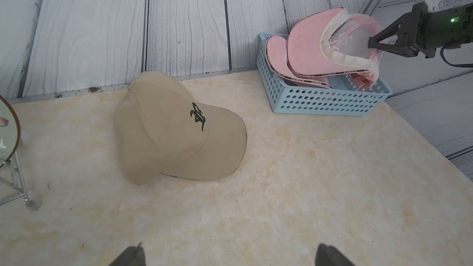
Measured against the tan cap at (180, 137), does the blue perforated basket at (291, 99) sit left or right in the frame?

Right

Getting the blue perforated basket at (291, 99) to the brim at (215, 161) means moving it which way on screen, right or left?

Left

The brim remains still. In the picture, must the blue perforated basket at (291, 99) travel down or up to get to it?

Down

